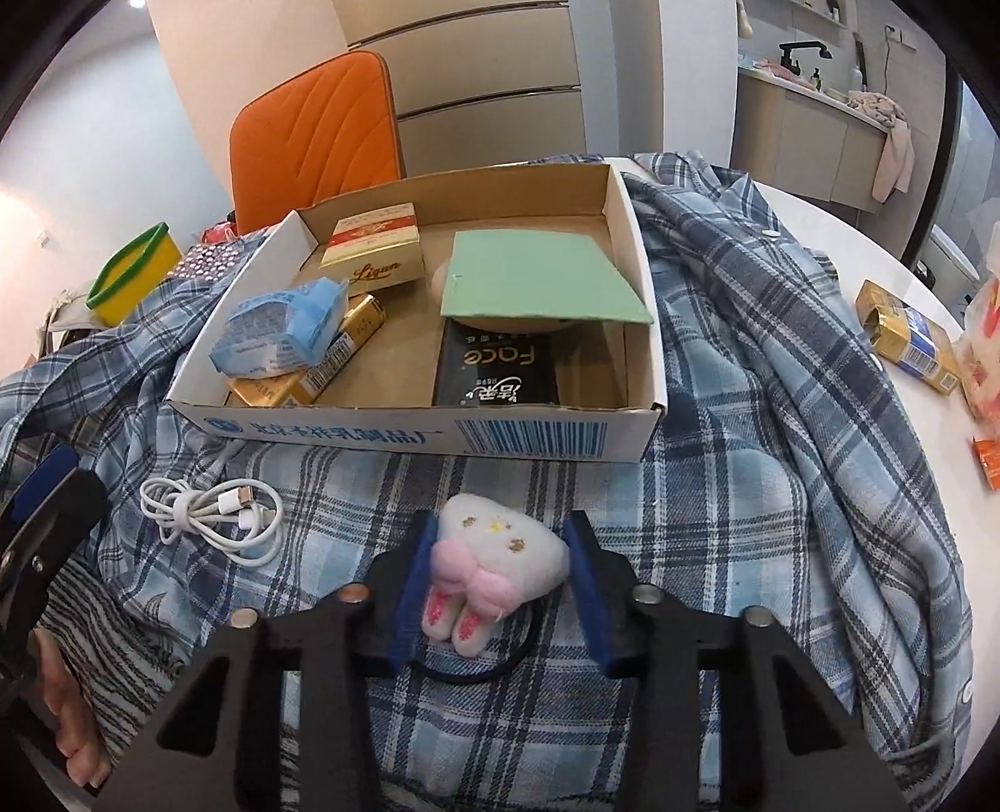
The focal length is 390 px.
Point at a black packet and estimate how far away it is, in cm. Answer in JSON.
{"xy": [494, 369], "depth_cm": 14.5}
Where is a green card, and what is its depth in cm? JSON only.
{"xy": [538, 282], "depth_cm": 13.2}
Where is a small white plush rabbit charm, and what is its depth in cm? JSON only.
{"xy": [500, 556], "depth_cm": 10.4}
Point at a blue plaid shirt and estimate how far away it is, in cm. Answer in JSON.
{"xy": [750, 500], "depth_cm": 11.7}
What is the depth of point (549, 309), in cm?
11.7
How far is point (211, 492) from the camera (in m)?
0.147
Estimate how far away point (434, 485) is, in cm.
14.9
